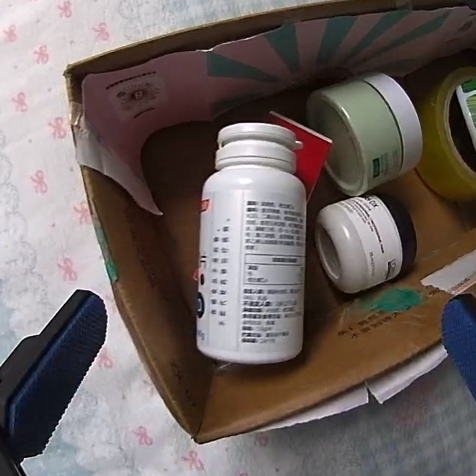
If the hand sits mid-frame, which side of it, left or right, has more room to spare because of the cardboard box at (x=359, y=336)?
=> left
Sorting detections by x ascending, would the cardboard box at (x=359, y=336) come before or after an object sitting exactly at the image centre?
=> after
